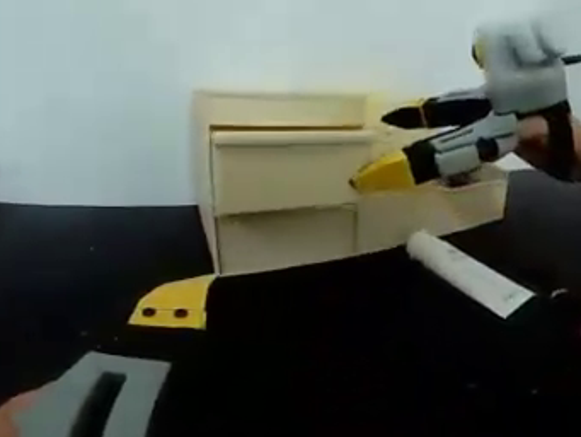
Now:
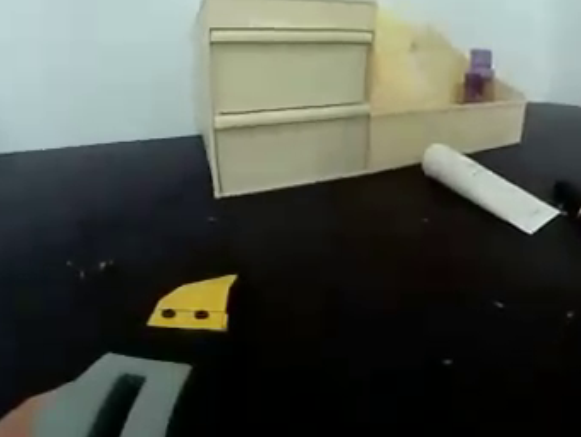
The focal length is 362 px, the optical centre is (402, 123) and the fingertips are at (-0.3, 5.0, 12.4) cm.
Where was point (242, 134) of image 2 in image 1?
[240, 220]
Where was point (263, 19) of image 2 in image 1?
[256, 118]
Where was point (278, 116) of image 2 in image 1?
[274, 207]
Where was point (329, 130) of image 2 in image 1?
[320, 218]
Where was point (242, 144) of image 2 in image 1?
[240, 228]
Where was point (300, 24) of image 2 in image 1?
[293, 124]
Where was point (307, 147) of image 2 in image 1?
[299, 232]
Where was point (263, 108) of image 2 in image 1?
[260, 204]
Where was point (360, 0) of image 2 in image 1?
[349, 99]
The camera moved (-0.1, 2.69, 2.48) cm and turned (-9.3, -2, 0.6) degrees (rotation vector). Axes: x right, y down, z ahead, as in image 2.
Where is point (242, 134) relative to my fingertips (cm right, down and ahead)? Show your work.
Match in image 1: (240, 220)
Lens distortion: too large to triangulate
Estimated depth ≈ 24.1 cm
Right of the camera ≈ -11.4 cm
Down from the camera ≈ 0.8 cm
From the fingertips = (right, down, depth) − fingertips = (-11.4, 0.8, 24.1) − (-0.3, 5.0, 12.4) = (-11.1, -4.2, 11.7) cm
If I closed now, would that point be between the fingertips? no
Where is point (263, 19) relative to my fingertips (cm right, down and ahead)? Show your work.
Match in image 1: (256, 118)
Lens distortion: too large to triangulate
Estimated depth ≈ 23.2 cm
Right of the camera ≈ -9.7 cm
Down from the camera ≈ -7.2 cm
From the fingertips = (right, down, depth) − fingertips = (-9.7, -7.2, 23.2) − (-0.3, 5.0, 12.4) = (-9.4, -12.2, 10.8) cm
If I closed now, would that point be between the fingertips? no
